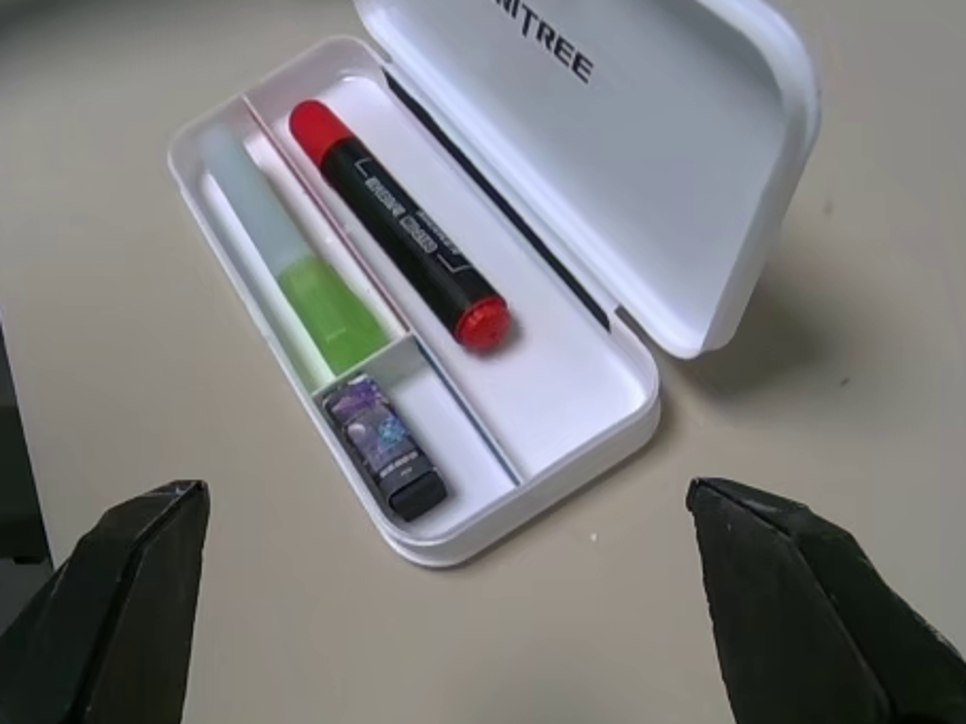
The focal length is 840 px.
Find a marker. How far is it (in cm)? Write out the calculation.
Position in the image: (470, 308)
Opposite edges: (378, 244), (419, 207)
Apparent size = sqrt((419 - 378)**2 + (244 - 207)**2) = 55 px
Actual size ~ 1.7 cm
Depth = focal length * actual size / apparent size = 840 * 1.7 / 55 = 26.0 cm
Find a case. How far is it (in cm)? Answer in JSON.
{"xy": [597, 113], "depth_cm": 21.4}
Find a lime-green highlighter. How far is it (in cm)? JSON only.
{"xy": [342, 325], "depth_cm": 24.5}
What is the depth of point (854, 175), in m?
0.24
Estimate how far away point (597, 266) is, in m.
0.23
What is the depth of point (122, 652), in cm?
8.7
